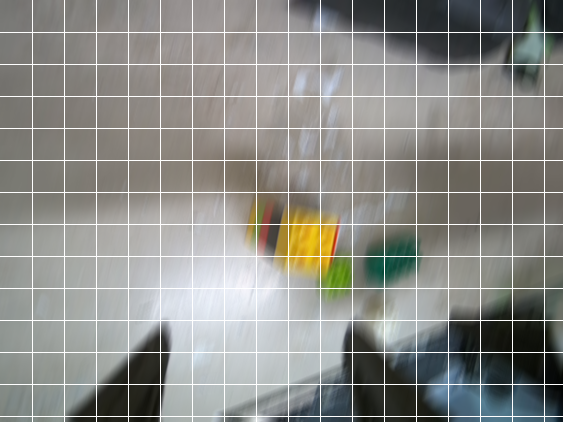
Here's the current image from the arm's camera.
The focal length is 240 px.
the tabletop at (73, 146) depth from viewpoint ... 17.2 cm.
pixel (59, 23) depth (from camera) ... 16.3 cm.
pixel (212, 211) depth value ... 21.9 cm.
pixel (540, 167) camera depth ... 43.7 cm.
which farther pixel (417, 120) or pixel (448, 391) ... Pixel (448, 391).
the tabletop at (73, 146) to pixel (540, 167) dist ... 65.5 cm.
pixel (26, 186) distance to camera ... 16.2 cm.
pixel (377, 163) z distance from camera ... 29.5 cm.
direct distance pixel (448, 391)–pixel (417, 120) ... 36.5 cm.
